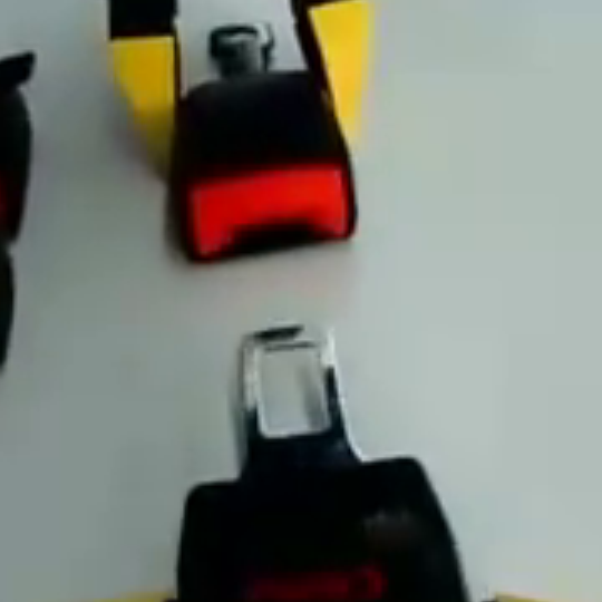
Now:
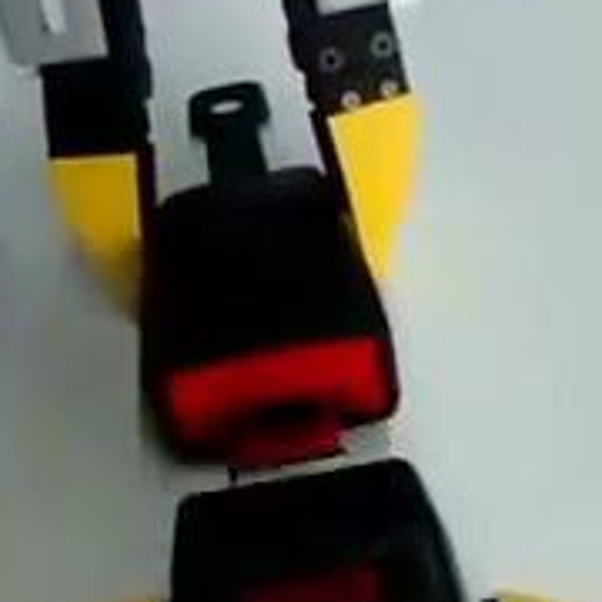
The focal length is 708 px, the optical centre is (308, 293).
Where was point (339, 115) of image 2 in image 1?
[317, 7]
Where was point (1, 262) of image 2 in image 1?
[47, 152]
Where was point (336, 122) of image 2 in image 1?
[315, 11]
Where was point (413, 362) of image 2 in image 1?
[378, 196]
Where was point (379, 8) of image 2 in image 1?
out of view
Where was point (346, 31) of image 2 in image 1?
out of view
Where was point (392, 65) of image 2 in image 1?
out of view
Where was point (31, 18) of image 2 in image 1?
out of view
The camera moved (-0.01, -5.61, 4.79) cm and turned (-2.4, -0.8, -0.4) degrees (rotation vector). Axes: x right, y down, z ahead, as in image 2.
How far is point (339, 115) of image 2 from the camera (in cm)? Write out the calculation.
In image 1: (317, 7)
Lens distortion: too large to triangulate
Estimated depth ≈ 15.7 cm
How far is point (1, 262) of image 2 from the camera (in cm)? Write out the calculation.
In image 1: (47, 152)
Lens distortion: too large to triangulate
Estimated depth ≈ 20.7 cm
